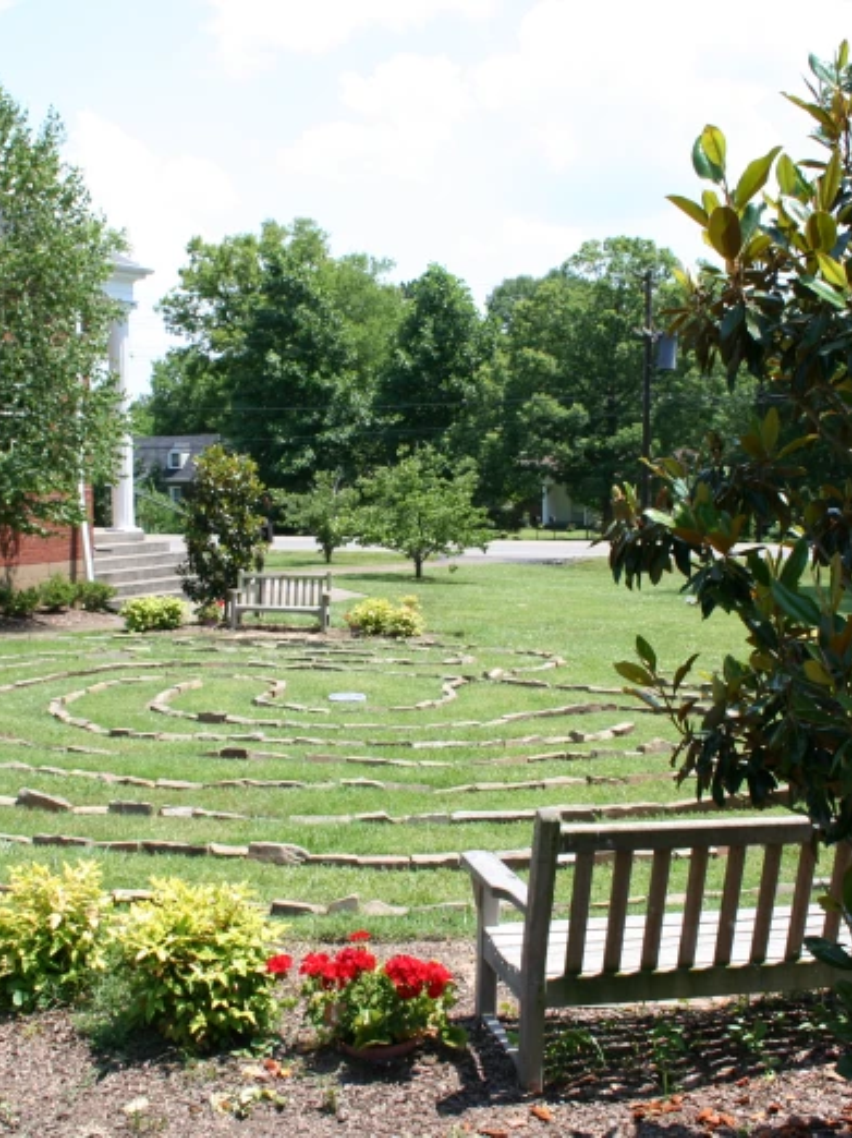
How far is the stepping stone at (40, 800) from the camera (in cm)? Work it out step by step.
Endpoints: (16, 795), (72, 807)
Actual span ≈ 35.2 cm
Span in pixels = √((72 − 16)² + (807 − 795)²) = 57 px
Focal length ≈ 1390 px
Distance from the camera = focal length × actual span / span in pixels = 1390 × 35.2 / 57 = 858.4 cm
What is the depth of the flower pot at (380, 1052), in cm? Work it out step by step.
Endpoints: (337, 1051), (422, 1046)
Actual span ≈ 28.7 cm
Span in pixels = √((422 − 337)² + (1051 − 1046)²) = 85 px
Distance from the camera = focal length × actual span / span in pixels = 1390 × 28.7 / 85 = 469.3 cm
